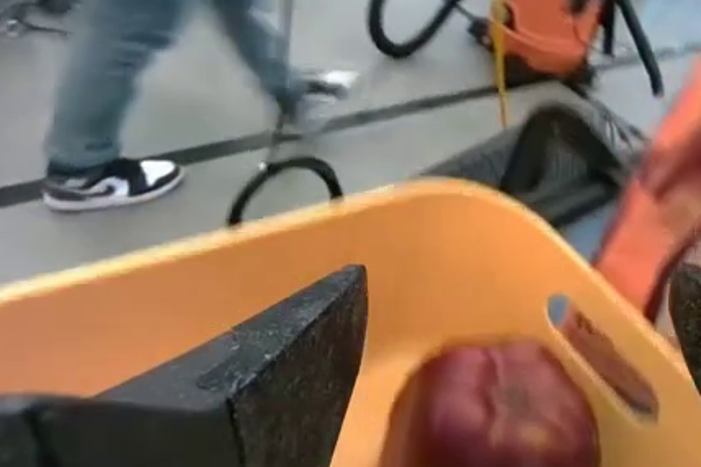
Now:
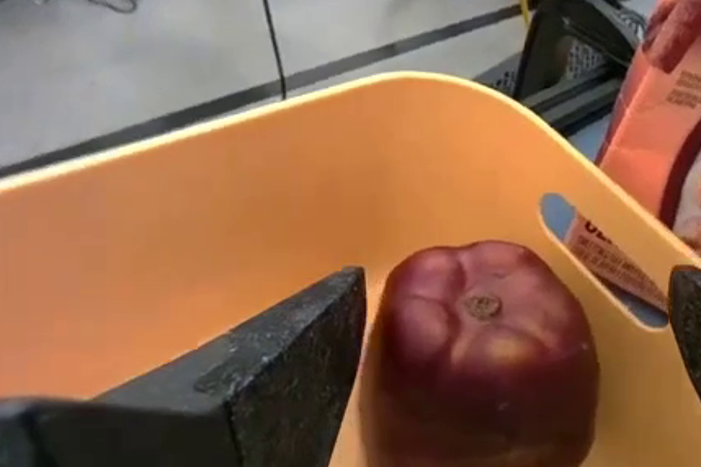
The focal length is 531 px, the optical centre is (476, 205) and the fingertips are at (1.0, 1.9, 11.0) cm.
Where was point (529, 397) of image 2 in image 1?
out of view
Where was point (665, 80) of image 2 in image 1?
[656, 207]
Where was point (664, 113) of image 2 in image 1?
[653, 232]
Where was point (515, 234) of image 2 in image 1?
[524, 325]
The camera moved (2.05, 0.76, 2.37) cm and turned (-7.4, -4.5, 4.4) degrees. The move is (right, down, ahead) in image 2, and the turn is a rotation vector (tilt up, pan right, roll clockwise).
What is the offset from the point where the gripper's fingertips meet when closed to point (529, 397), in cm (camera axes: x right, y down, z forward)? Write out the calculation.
Match in image 1: out of view, so can't triangulate
Depth ≈ 10.2 cm
Right of the camera = (x − centre x) × depth / focal length = (529 − 476) × 10.2 / 531 = 1.0 cm
Down from the camera = (y − centre y) × depth / focal length = (397 − 205) × 10.2 / 531 = 3.7 cm
From the fingertips = (right, down, depth) − fingertips = (1.0, 3.7, 10.2) − (1.0, 1.9, 11.0) = (0.0, 1.8, -0.8) cm
Between the fingers? maybe
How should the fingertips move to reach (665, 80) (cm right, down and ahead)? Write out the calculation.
Match in image 1: (656, 207)
Lens distortion: small
With the camera's turn undone = (656, 207) rotated by (7.4, 4.5, -4.4) degrees = (703, 121)
Disparity in y = 121 − 80 = 41 px
Pixels from centre = 121 − 205 = -84 px
Depth = (focal length × move down − pixels from centre × move ahead) / disparity = (531 × 0.76 − (-84) × 2.37) / 41 = (403.56 − (-199.08)) / 41 = 602.64 / 41 = 14.7 cm
Right of the camera = (x − centre x) × depth / focal length = (665 − 476) × 14.7 / 531 = 5.2 cm
Down from the camera = (y − centre y) × depth / focal length = (80 − 205) × 14.7 / 531 = -3.5 cm
From the fingertips = (right, down, depth) − fingertips = (5.2, -3.5, 14.7) − (1.0, 1.9, 11.0) = (4.2, -5.4, 3.7) cm
Between the fingers? no
